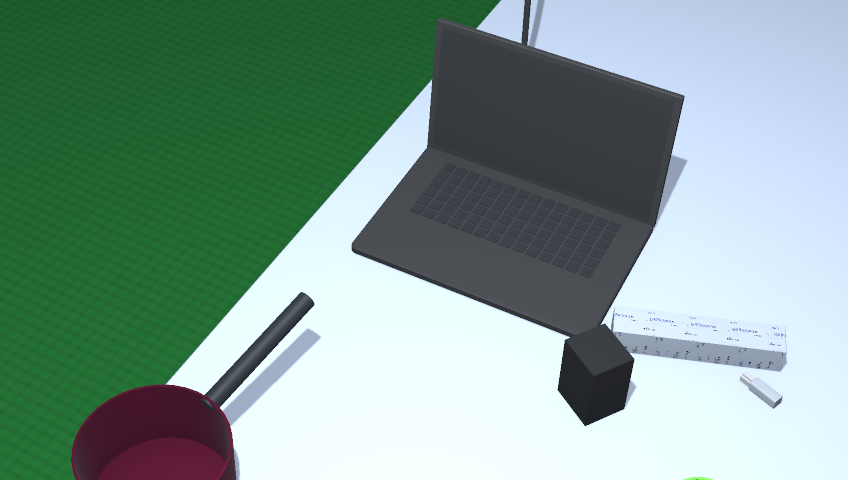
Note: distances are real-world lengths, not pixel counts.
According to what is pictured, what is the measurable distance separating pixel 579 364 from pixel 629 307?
159 mm

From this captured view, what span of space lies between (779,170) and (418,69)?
157.6cm

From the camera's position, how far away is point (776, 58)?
206.7cm

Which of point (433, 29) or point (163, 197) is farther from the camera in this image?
point (433, 29)

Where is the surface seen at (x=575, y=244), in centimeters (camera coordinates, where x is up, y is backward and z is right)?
(-0.6, -175.3, 20.0)

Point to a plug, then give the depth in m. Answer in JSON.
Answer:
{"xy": [762, 390], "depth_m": 1.585}

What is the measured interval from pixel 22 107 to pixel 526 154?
1.79 meters

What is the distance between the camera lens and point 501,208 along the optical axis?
179.8 cm

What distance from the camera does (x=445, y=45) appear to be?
176.8 centimetres

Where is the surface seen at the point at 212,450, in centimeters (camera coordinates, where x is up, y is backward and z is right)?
(-24.1, -152.0, -24.3)

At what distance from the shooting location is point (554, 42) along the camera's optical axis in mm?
2085

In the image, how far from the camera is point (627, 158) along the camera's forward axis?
173.6cm

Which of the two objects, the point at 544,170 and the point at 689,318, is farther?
the point at 544,170

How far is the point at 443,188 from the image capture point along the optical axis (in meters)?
1.82

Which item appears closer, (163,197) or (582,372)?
(582,372)

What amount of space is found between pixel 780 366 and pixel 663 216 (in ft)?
0.95

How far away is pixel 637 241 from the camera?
176.0 centimetres

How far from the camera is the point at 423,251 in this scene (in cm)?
174.0
